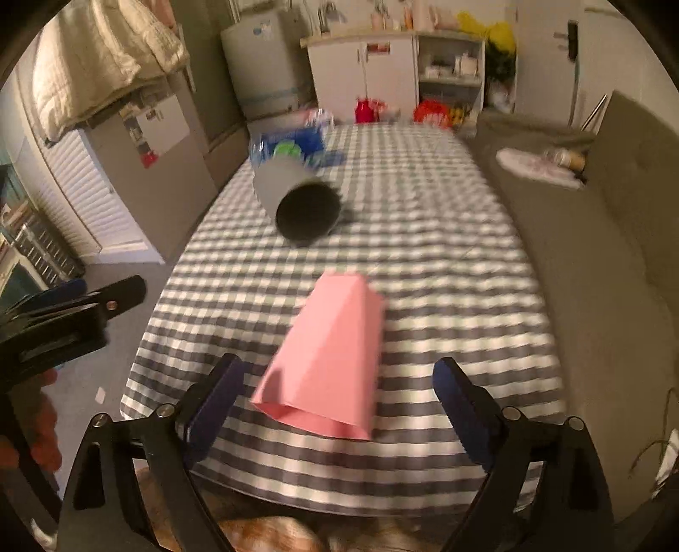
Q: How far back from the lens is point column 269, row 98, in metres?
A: 1.467 metres
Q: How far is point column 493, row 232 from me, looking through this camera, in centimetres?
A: 24.0 centimetres
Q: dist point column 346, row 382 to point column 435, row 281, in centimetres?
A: 12.9 centimetres
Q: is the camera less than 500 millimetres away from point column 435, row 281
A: yes
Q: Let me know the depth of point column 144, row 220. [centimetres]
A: 95.3 centimetres
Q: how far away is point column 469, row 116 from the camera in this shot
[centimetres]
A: 151.6 centimetres
